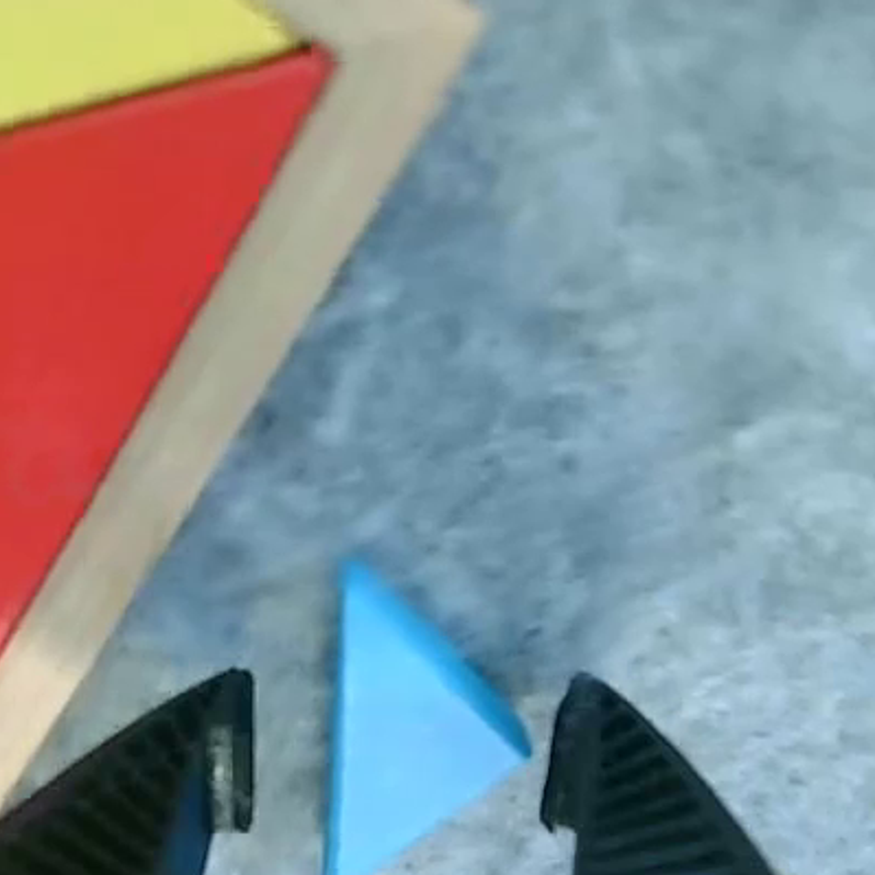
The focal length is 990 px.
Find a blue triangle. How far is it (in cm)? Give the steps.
Position in the image: (428, 737)
Endpoints: (335, 728), (527, 741)
Size in pixels = √((527 − 335)² + (741 − 728)²) = 192 px
Actual size ≈ 2.4 cm
Distance = focal length × actual size / size in pixels = 990 × 2.4 / 192 = 12.4 cm
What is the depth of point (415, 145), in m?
0.101
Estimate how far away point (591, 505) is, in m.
0.116
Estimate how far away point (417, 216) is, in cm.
10.4
